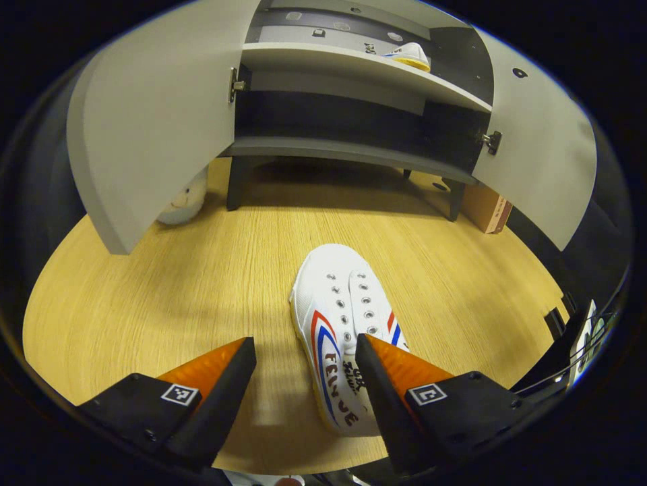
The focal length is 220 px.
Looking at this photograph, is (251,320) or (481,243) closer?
(251,320)

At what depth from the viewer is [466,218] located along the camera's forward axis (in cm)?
47.6

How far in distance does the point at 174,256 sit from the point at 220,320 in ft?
0.45

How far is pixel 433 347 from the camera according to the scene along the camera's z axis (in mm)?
204

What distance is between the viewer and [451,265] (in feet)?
1.06

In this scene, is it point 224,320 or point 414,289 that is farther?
point 414,289

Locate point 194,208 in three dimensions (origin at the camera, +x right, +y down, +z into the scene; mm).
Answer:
(-218, -67, 315)

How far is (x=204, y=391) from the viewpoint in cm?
6.7

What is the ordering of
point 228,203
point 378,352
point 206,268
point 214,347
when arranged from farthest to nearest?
point 228,203 > point 206,268 > point 214,347 > point 378,352

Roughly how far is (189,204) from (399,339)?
14.11 inches

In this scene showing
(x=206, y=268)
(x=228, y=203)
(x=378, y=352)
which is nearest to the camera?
(x=378, y=352)

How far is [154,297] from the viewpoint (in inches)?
7.73

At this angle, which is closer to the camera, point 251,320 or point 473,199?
point 251,320

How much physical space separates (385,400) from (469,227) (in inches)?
20.08

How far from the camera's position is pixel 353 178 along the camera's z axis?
0.54 metres

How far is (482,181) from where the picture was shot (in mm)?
327

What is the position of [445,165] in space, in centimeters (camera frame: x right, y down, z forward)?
(24.8, -17.5, 36.0)

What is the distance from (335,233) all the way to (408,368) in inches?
10.56

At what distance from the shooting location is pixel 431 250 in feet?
1.14

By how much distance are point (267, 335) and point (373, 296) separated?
0.380ft

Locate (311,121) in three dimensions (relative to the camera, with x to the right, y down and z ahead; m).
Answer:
(-0.022, -0.333, 0.448)

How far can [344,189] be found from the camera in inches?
18.79

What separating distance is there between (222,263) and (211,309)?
78 millimetres
